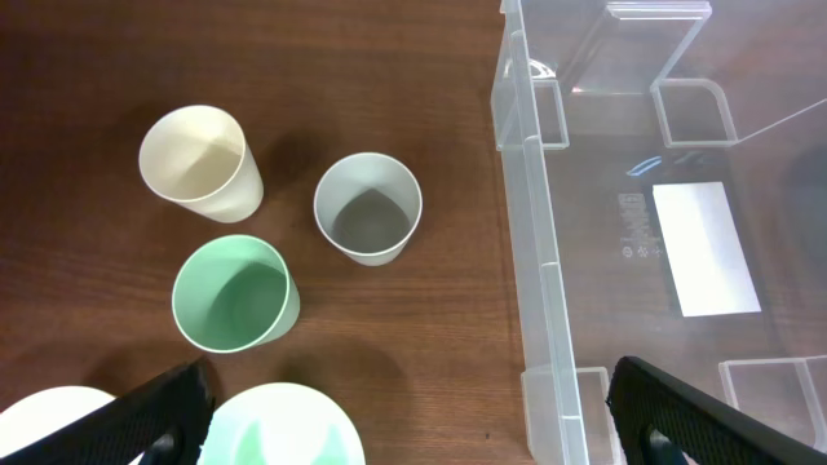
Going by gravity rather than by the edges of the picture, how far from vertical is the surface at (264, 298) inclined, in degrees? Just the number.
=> 81
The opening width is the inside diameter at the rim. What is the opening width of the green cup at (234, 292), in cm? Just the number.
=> 7.2
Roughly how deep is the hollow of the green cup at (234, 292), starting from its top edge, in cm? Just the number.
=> 8.1
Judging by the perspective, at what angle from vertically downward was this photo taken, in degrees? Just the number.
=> 18
